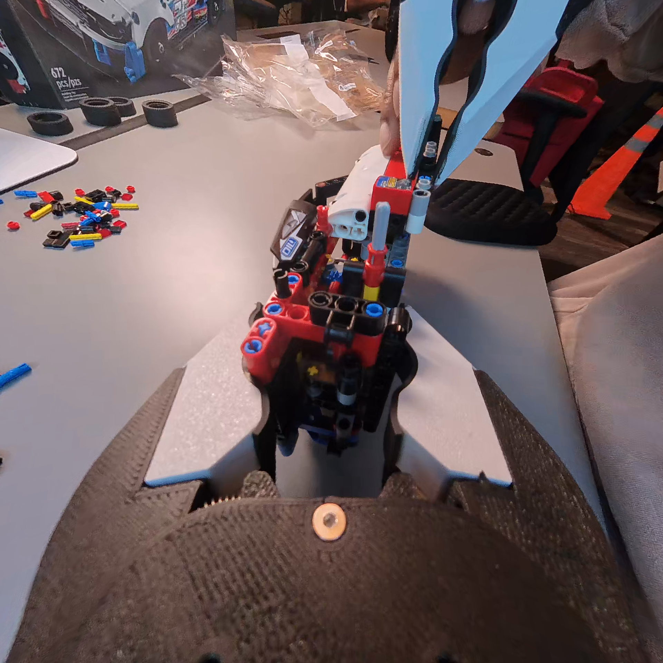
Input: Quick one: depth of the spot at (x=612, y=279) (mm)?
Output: From the lens, the spot at (x=612, y=279) is about 253 mm away.
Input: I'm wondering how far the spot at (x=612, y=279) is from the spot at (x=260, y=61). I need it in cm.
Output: A straight line from the spot at (x=260, y=61) to the spot at (x=612, y=279) would be 62.3 cm long.
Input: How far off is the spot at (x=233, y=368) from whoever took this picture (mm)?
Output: From the lens, the spot at (x=233, y=368) is about 90 mm away.
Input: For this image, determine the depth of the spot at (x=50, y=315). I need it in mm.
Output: The distance from the camera to the spot at (x=50, y=315) is 200 mm.
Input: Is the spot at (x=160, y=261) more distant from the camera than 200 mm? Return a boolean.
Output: true
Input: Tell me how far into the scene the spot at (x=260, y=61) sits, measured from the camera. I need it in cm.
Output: The spot at (x=260, y=61) appears at a camera distance of 49.3 cm.
